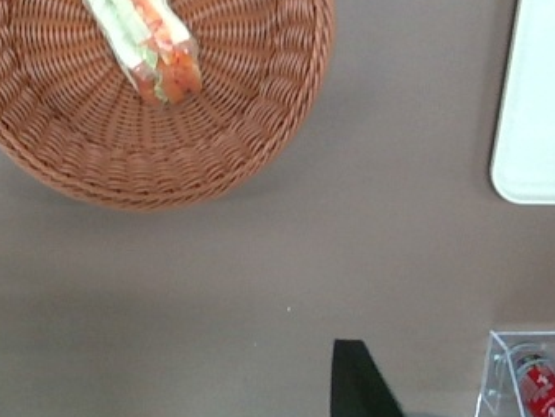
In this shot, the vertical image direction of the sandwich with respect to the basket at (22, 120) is up.
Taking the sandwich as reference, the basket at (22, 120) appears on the left side in the photo.
